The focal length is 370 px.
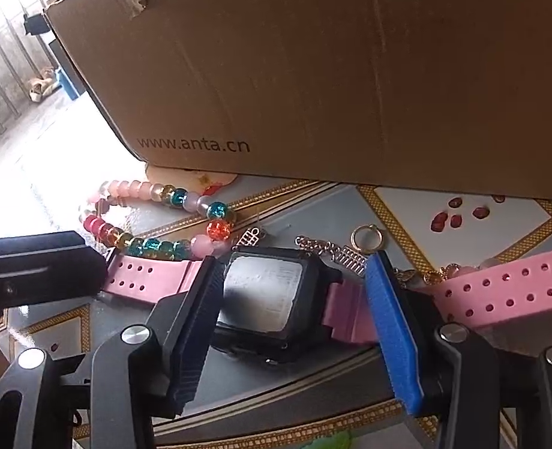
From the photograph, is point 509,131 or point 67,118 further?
point 67,118

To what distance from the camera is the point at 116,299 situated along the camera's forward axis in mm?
160

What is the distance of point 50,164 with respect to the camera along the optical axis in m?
0.265

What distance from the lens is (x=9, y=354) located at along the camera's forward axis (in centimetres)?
15.7

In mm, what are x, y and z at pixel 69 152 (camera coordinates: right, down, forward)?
(-171, -53, 265)

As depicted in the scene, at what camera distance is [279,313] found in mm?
116

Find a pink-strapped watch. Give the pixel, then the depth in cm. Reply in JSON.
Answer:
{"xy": [267, 299], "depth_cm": 12.1}

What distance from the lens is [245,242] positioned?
0.156 m

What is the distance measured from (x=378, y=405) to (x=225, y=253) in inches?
3.07

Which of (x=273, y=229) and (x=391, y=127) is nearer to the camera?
(x=391, y=127)

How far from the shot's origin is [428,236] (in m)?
0.135

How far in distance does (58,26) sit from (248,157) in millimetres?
119

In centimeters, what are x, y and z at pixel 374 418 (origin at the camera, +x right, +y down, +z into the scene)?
(3.0, 6.2, 10.1)

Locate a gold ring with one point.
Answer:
(366, 241)

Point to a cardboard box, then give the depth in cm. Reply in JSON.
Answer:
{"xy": [405, 49], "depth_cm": 9.6}

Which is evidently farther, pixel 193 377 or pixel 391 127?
pixel 391 127

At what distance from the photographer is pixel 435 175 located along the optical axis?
0.449ft

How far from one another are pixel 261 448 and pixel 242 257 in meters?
0.069

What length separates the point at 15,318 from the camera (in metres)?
0.171

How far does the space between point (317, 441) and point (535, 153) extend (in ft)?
0.402
